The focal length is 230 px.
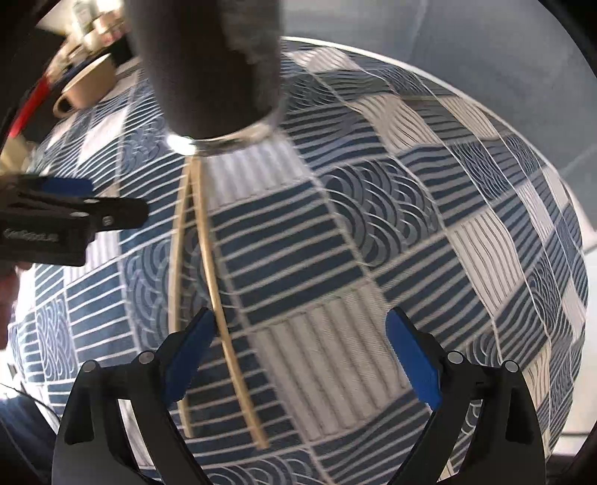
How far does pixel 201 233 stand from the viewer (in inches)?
5.18

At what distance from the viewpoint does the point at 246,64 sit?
0.102 meters

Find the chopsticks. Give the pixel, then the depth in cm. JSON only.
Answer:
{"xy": [213, 284], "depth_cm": 12.1}

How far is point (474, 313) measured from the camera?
0.118m

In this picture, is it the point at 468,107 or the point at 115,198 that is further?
the point at 468,107

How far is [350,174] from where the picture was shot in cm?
15.1

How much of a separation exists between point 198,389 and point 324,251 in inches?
4.22

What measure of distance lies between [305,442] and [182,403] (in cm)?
7.2

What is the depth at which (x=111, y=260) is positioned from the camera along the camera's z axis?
0.123 meters

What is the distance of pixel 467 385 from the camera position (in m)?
0.049

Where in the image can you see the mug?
[90, 86]

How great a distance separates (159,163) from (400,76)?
297 mm

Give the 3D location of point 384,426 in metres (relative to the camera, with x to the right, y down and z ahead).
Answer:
(0.049, 0.101, 0.094)

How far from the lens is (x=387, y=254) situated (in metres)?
0.131

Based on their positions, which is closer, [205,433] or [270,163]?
[205,433]

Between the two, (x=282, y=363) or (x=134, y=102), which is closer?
(x=282, y=363)

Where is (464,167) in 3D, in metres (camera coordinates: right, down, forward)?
(0.156, -0.075, 0.164)

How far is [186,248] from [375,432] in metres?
0.156

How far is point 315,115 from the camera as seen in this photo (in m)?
0.173
